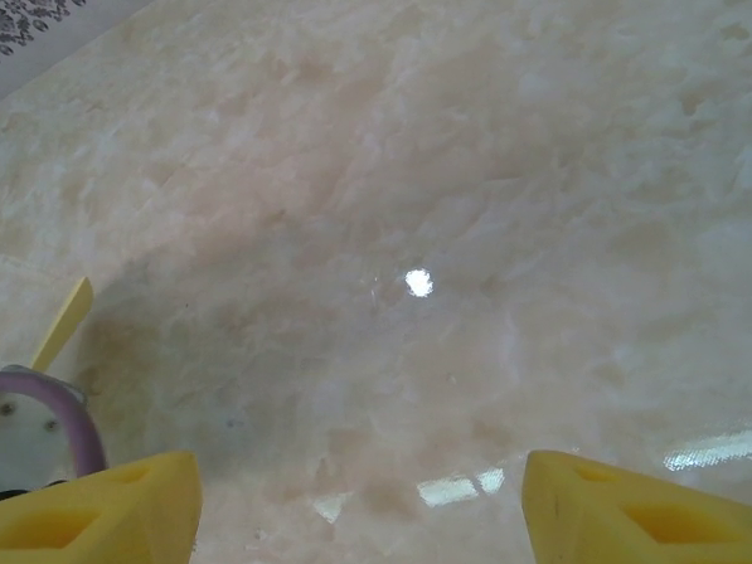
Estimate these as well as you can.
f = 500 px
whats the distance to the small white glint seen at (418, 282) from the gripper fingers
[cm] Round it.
About 22 cm.
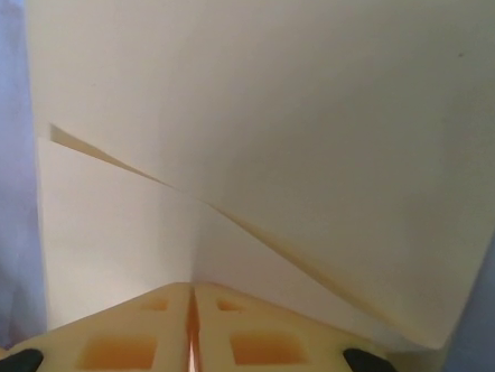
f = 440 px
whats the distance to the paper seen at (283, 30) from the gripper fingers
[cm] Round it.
About 6 cm.
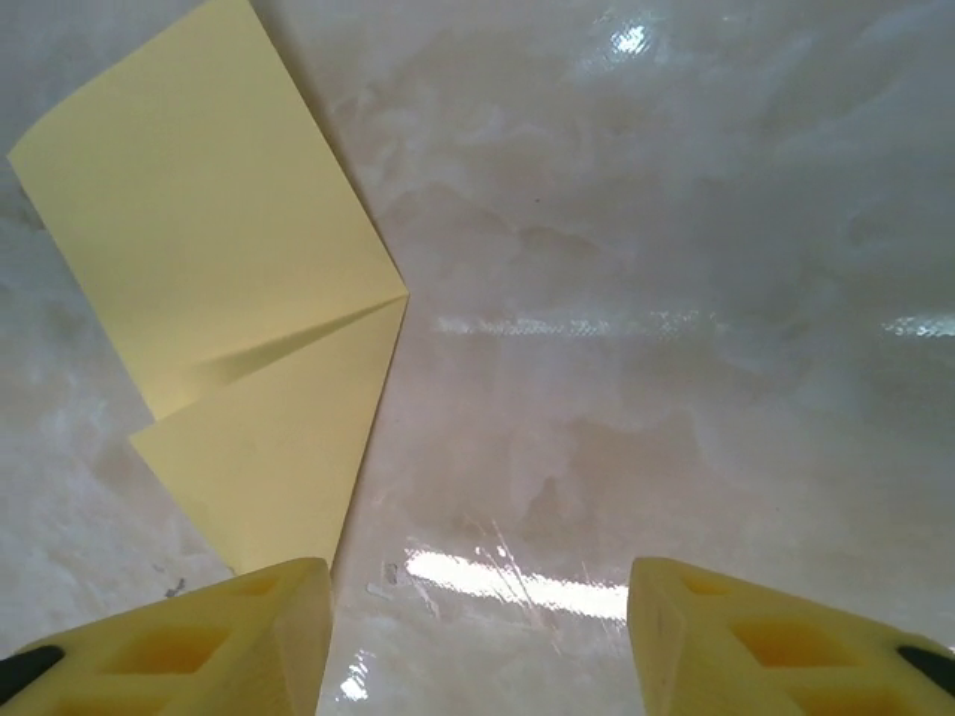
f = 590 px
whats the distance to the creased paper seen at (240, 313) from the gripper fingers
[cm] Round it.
About 14 cm.
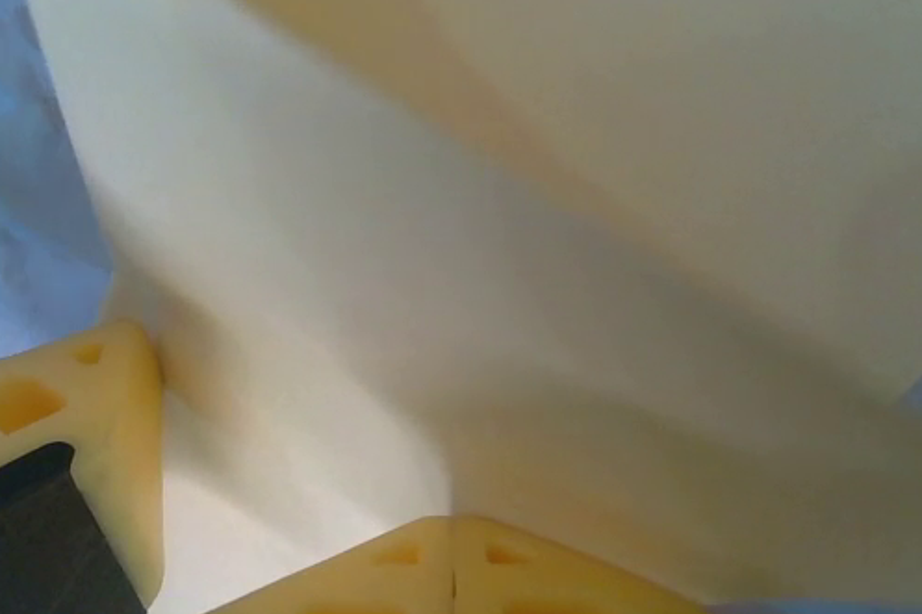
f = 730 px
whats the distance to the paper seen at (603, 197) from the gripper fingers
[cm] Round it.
About 5 cm.
